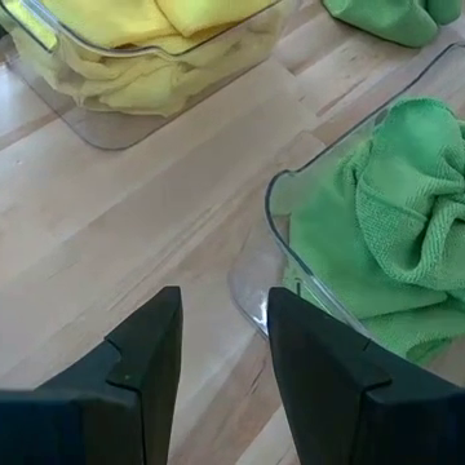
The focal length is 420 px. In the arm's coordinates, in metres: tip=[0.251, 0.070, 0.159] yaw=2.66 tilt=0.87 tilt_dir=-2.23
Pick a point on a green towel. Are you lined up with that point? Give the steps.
Green towel: pixel (434, 206)
Where the gripper would land if lowered vertically: (154, 400)
Offset right in the image ≈ 0.171 m
Offset up in the image ≈ 0.113 m
Image right, in the arm's axes = (cos(yaw), sin(yaw)) = (cos(2.66), sin(2.66)) = (-0.886, 0.463)
Image up, in the arm's axes = (-sin(yaw), cos(yaw)) = (-0.463, -0.886)
Move = offset right × image right + offset up × image up = 0.171 × (-0.886, 0.463) + 0.113 × (-0.463, -0.886) = (-0.204, -0.021) m
Goal = tip + move = (0.251, 0.070) + (-0.204, -0.021) = (0.047, 0.049) m
Distance to move = √((-0.204)² + (-0.021)²) = 0.205 m
Lined up (within 0.02 m)? 0.205 ≥ 0.02, so no
